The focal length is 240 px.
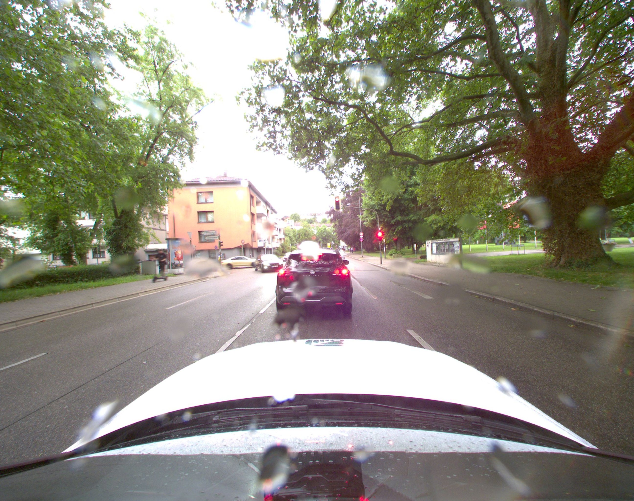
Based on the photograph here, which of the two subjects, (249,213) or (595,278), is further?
(249,213)

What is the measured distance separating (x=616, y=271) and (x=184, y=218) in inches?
1547

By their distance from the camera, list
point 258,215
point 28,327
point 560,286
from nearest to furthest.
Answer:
point 28,327, point 560,286, point 258,215

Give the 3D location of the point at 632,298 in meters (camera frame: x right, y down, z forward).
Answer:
(7.08, 1.12, 5.40)

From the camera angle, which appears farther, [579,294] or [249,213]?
[249,213]

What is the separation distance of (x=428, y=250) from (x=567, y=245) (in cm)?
1104

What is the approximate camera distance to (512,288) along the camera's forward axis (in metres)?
7.51

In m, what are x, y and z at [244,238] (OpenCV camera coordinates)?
(-10.96, -1.48, 33.89)

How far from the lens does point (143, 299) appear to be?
9.42m

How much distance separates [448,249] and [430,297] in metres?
11.4

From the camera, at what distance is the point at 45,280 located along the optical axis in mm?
12439

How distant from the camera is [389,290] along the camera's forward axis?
887 centimetres

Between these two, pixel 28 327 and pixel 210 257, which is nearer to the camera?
pixel 28 327

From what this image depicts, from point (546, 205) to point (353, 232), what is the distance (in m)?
41.2

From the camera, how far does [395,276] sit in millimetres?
13906

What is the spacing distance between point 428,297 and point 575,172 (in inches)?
309

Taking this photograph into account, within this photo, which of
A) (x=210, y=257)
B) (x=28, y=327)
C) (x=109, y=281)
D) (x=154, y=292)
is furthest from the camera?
(x=210, y=257)

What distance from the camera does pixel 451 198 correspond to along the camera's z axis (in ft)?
47.6

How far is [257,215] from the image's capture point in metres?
41.9

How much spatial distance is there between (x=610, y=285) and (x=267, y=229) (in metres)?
41.5

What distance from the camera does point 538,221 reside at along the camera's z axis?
9.52 m

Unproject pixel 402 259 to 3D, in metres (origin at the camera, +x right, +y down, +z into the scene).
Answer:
(9.20, 1.21, 26.94)

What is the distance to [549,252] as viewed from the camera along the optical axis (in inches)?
384
